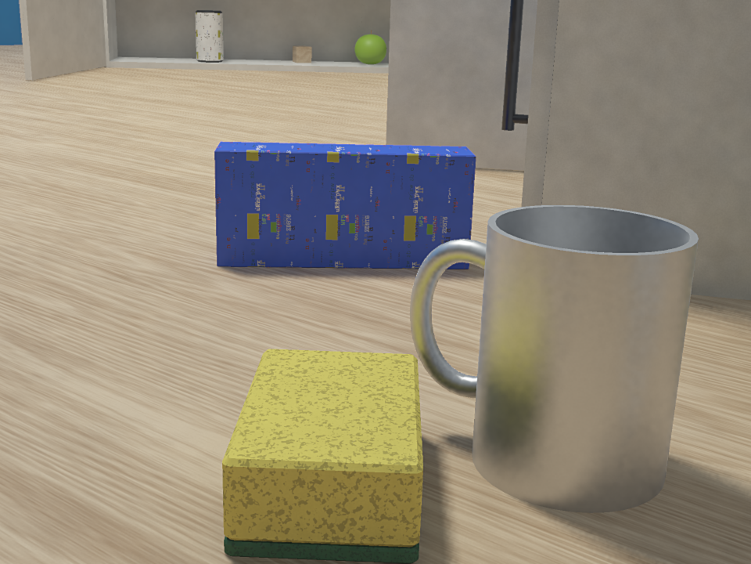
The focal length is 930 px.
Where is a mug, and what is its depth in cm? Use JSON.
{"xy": [570, 351], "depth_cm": 34.1}
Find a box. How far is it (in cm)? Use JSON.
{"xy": [339, 204], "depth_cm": 65.2}
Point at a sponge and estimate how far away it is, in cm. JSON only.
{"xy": [326, 459], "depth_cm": 31.5}
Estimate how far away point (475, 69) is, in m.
1.029
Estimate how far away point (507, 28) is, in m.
1.010
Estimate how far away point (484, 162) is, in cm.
105.7
